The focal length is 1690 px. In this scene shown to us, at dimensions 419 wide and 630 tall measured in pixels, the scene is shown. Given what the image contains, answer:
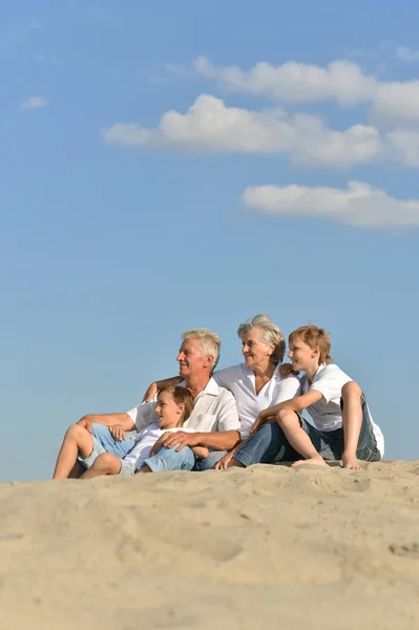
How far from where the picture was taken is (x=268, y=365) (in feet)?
48.9

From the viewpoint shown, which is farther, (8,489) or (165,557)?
(8,489)

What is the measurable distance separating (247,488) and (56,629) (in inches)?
166

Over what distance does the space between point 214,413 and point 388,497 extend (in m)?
4.01

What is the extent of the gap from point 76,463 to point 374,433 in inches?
116

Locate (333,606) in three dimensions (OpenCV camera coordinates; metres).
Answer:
(0.46, 1.08, 6.30)

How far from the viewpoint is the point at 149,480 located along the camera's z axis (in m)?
10.7

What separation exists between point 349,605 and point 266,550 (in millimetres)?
1014

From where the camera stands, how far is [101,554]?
7.01 meters

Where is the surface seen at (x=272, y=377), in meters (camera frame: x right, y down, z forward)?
(0.55, 0.55, 14.91)

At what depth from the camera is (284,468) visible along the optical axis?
12398 millimetres

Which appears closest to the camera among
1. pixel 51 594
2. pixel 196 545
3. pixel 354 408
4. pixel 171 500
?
pixel 51 594

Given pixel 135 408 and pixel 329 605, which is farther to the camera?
pixel 135 408

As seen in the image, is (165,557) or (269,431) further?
(269,431)

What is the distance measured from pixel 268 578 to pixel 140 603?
0.89 metres

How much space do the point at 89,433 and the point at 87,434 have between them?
0.47 m

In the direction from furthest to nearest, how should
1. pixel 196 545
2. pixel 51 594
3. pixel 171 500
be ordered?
pixel 171 500
pixel 196 545
pixel 51 594

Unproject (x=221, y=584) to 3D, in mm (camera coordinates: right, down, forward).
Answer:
(45, 1055, 6633)

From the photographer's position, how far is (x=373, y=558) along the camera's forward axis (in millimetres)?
7441

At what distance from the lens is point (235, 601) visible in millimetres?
6230

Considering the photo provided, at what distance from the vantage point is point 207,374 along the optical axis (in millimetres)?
14625

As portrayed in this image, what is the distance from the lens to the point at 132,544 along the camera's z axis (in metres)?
7.23

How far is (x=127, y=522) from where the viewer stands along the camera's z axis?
25.1 ft
